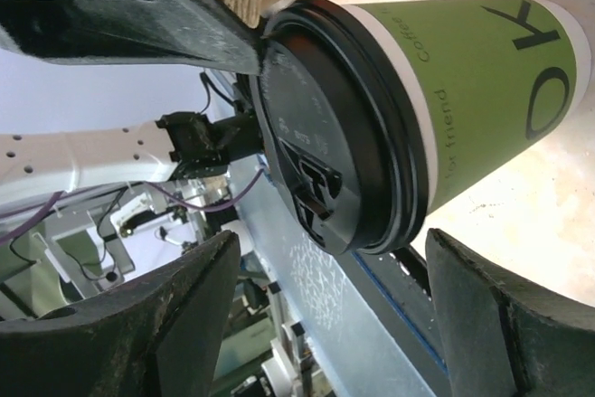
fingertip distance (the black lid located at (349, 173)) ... 4.9 cm
